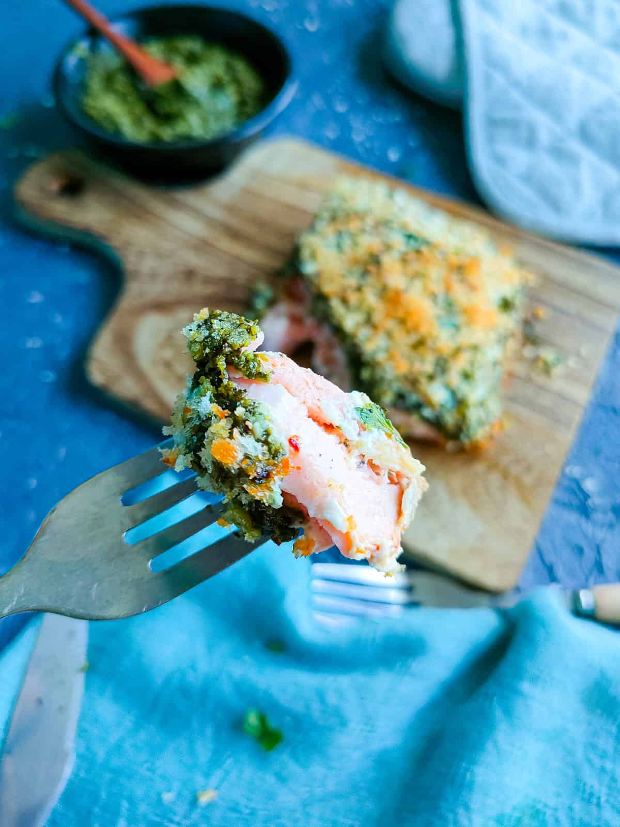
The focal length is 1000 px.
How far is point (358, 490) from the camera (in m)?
0.209
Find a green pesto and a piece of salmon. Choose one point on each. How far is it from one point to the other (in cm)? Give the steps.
Green pesto: at (233, 424), depth ≈ 20.0 cm
Piece of salmon: at (290, 447), depth ≈ 20.1 cm
Offset in the image plane ≈ 1.2 cm
Depth offset = 20.1 - 20.0 = 0.1 cm
Total distance = √(offset in the image plane² + depth offset²) = √(1.2² + 0.1²) = 1.2 cm
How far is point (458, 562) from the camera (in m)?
0.295
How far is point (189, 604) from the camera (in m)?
0.283
